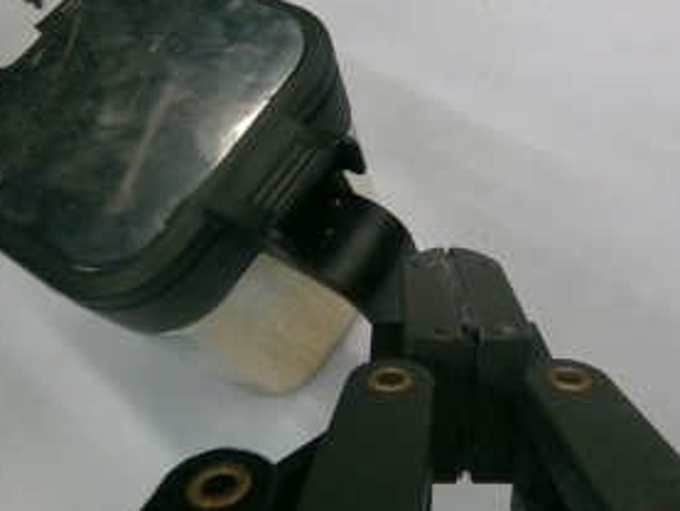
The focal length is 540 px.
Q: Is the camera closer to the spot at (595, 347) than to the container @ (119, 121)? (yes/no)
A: no
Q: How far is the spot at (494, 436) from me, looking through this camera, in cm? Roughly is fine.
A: The camera is 8 centimetres from the spot at (494, 436).
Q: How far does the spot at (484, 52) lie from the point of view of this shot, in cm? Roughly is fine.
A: 21 centimetres.
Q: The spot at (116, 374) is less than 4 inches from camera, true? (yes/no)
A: no
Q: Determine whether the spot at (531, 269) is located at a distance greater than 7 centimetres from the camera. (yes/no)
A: yes
